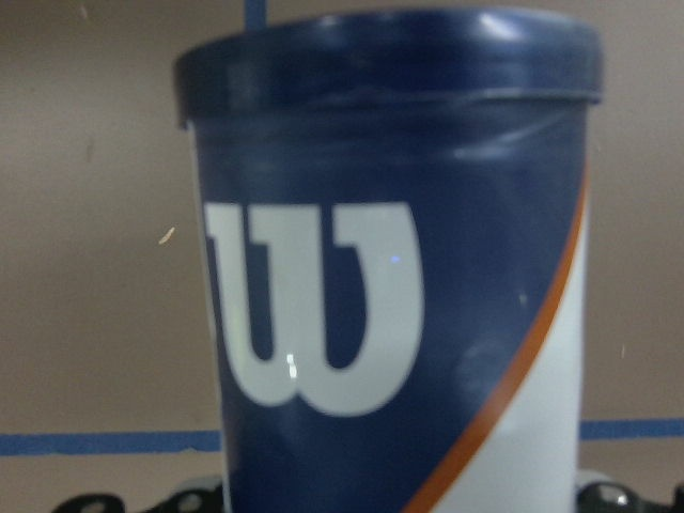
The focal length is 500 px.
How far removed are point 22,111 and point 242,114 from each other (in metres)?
0.155

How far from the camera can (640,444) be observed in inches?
9.44

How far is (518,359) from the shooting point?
0.095 m

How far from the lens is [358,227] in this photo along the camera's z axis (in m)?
0.086

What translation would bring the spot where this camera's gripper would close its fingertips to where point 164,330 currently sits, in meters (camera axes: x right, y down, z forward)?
(-0.087, -0.027, 0.048)

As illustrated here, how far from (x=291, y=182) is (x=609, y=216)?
0.198 m

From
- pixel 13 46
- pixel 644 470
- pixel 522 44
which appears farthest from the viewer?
pixel 644 470

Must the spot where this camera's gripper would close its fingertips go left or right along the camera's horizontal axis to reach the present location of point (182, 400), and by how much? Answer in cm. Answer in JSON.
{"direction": "left", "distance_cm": 8.0}

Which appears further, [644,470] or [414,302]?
[644,470]

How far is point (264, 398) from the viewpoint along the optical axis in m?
0.097

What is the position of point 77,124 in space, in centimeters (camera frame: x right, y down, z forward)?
(-10.8, -5.4, 20.1)

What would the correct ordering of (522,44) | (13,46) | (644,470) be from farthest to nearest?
1. (644,470)
2. (13,46)
3. (522,44)

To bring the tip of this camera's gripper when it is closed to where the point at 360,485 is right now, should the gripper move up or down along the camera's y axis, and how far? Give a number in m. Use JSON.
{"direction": "up", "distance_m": 0.017}

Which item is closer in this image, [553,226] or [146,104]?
[553,226]

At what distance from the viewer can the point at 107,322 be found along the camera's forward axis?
20.5 centimetres

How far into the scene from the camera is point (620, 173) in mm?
233

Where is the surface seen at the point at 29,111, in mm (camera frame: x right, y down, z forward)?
(-126, -59, 198)

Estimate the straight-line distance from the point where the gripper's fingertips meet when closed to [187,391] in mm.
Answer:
93

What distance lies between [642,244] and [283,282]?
8.30 inches

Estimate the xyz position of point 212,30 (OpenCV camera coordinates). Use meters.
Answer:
(-0.055, -0.095, 0.206)

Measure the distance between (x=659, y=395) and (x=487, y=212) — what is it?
8.36 inches

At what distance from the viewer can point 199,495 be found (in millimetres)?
106

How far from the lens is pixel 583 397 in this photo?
0.771 feet

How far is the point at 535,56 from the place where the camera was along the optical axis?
0.250 ft

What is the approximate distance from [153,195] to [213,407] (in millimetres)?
93

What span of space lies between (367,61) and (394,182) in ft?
0.066
